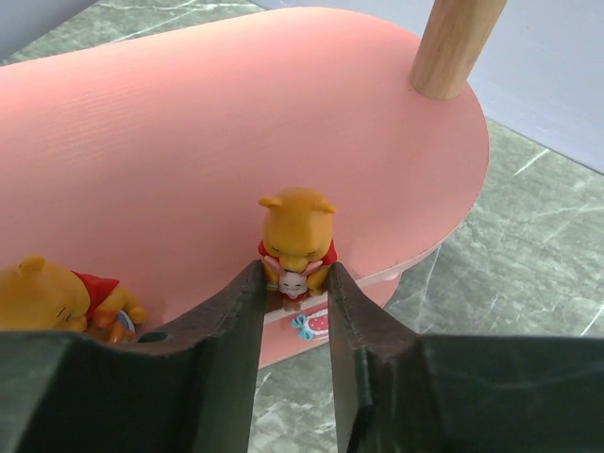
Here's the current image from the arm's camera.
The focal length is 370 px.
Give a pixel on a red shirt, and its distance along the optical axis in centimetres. x=329, y=255, 13.7 cm
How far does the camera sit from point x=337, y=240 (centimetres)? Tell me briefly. It's 16.3 cm away.
